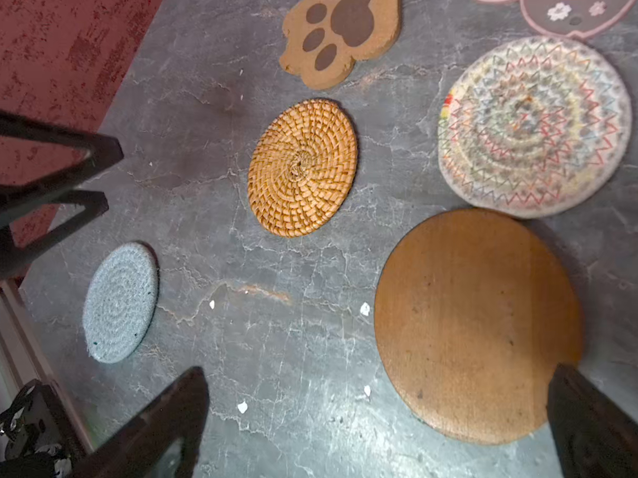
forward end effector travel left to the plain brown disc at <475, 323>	7.5 centimetres
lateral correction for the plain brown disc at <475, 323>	right
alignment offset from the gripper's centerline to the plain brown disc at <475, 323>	right 5.6 centimetres; down 5.7 centimetres
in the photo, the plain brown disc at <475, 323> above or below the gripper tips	above
